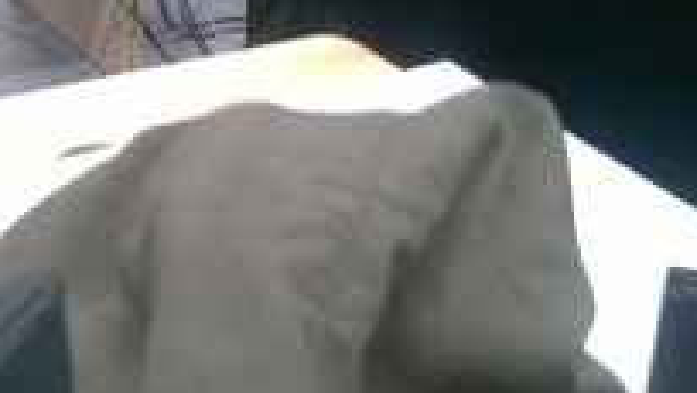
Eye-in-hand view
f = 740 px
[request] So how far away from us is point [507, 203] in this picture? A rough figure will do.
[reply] 16cm
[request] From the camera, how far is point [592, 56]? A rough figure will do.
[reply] 108cm
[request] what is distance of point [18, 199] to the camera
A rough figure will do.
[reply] 31cm
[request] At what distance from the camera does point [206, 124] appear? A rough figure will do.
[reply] 16cm
